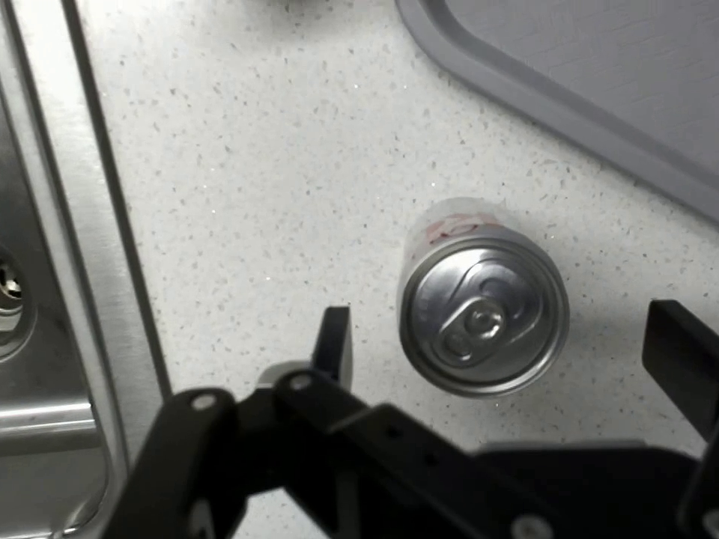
Q1. How far is the surface at (454, 266) from me, looking through this camera? (Unit: centimetres)
A1. 17.3

Q2. the depth at the surface at (684, 81)? (Unit: centimetres)
A2. 23.9

Q3. Can you see whether the surface at (315, 358) or the surface at (500, 372) is farther from the camera?
A3. surface at (500, 372)

